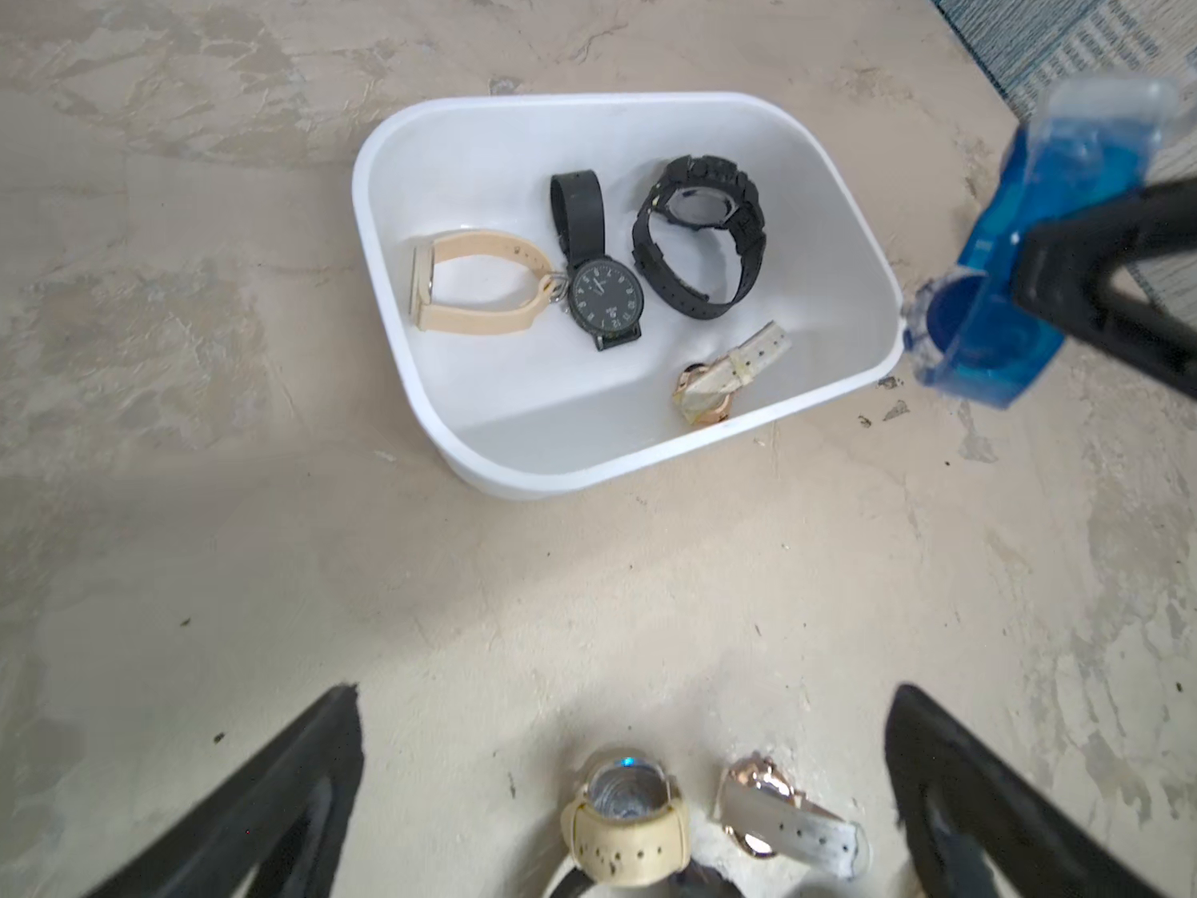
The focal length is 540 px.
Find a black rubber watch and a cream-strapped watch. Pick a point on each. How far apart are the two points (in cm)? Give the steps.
Black rubber watch: pixel (703, 192), depth ≈ 29.3 cm
Cream-strapped watch: pixel (469, 242), depth ≈ 26.1 cm
Gap across the image ≈ 12.3 cm
Depth gap = 29.3 − 26.1 = 3.2 cm
Distance = √(gap across the image² + depth gap²) = √(12.3² + 3.2²) = 12.7 cm
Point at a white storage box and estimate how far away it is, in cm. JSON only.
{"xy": [543, 415], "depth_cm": 25.5}
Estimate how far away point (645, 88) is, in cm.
37.0
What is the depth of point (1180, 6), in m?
0.446
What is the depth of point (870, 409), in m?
0.327
